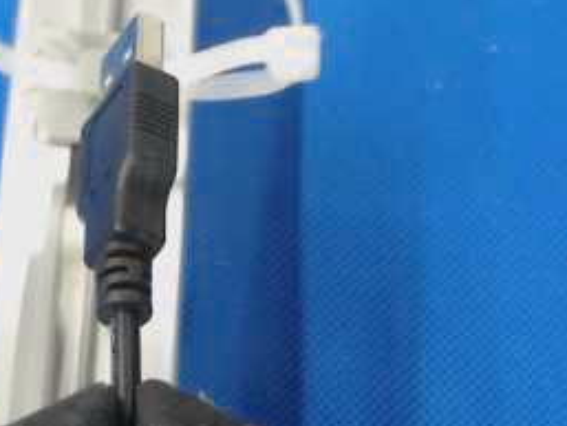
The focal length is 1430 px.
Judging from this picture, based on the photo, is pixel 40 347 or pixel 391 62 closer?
pixel 40 347

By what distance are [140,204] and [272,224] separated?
9.0 centimetres

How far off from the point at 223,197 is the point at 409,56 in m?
0.048

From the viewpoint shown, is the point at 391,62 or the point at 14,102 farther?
the point at 391,62

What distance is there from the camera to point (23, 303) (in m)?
0.210

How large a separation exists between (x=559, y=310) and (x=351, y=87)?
57mm

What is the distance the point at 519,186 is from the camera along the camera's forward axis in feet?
0.873

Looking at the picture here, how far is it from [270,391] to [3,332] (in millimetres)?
51

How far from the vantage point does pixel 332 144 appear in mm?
266

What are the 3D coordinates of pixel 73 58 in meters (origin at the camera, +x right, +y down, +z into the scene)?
(-0.032, -0.024, 0.223)

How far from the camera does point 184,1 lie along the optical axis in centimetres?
24.2

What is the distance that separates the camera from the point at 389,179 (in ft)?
0.865

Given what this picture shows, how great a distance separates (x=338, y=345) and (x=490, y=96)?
0.061 meters

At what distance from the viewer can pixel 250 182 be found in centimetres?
26.0

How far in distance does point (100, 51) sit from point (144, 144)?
59mm

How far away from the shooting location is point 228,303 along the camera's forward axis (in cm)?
24.6

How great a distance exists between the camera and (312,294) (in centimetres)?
24.9

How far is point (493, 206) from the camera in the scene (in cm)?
26.3

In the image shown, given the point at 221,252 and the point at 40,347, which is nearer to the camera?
the point at 40,347

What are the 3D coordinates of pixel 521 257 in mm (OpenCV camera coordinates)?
(42, 8, 258)

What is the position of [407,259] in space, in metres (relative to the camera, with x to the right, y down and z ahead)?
(0.022, 0.008, 0.255)
